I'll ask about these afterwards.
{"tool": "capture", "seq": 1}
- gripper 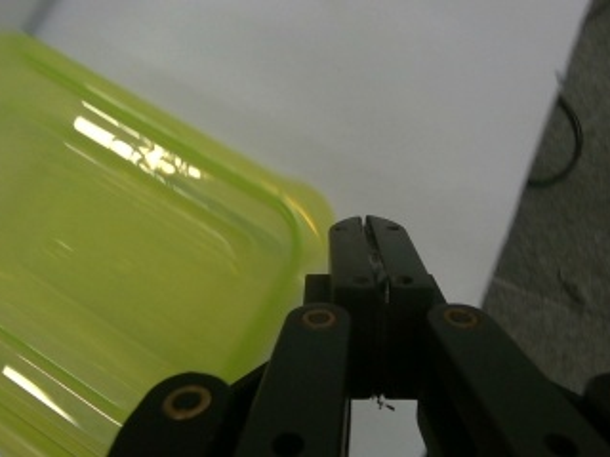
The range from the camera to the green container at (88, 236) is 19.0 cm.
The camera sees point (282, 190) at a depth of 18.9 cm.
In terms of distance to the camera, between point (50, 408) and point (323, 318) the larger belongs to point (50, 408).
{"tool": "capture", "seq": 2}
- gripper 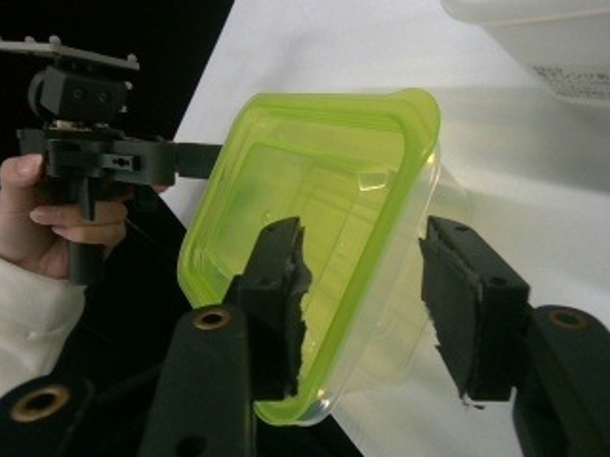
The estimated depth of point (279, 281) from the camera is 7.9 cm.
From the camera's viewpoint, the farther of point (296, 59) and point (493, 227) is point (296, 59).
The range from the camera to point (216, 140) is 40.0 cm.
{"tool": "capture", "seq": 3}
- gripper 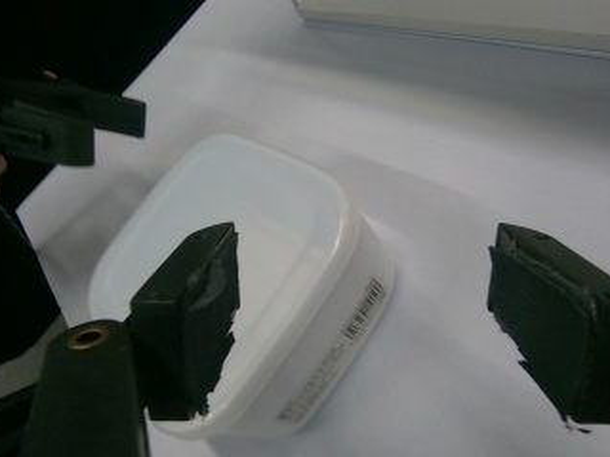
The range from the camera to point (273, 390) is 15.7 cm.
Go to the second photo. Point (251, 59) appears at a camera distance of 39.4 cm.
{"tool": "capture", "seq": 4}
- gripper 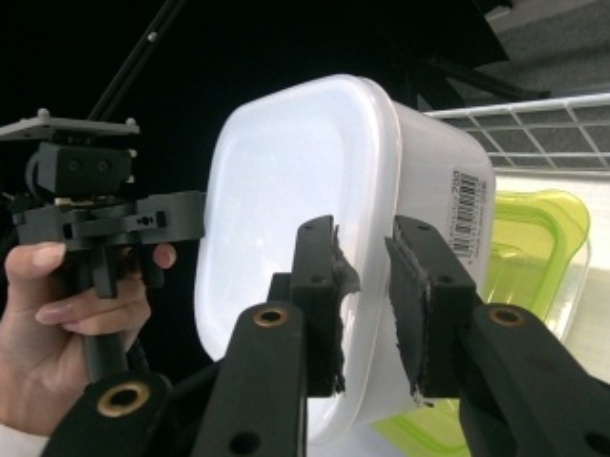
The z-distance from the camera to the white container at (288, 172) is 15.7 cm.
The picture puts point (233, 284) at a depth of 19.6 cm.
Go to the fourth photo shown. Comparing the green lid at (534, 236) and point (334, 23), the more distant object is point (334, 23).
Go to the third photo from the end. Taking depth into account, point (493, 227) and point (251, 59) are 31.9 cm apart.
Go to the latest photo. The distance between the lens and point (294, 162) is 15.1 cm.
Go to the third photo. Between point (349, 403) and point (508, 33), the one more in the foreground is point (349, 403).
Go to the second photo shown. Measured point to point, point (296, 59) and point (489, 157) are 20.4 cm apart.
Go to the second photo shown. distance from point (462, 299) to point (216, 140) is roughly 35.8 cm
